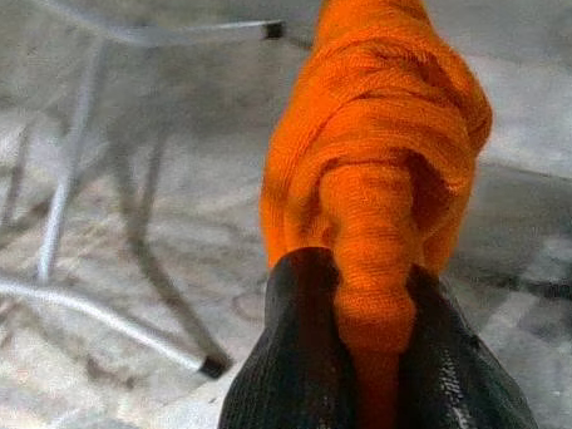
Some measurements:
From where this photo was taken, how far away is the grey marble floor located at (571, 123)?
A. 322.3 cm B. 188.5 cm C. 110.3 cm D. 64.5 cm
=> D.
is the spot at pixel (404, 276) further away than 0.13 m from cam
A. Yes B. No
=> B.
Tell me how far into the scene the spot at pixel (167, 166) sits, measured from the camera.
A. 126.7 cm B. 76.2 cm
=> B.
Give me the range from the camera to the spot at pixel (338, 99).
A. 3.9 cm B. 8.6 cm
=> B.
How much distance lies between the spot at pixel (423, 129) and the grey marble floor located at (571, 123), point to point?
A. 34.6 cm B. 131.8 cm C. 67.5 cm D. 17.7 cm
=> C.
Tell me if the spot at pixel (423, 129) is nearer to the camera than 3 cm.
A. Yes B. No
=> B.
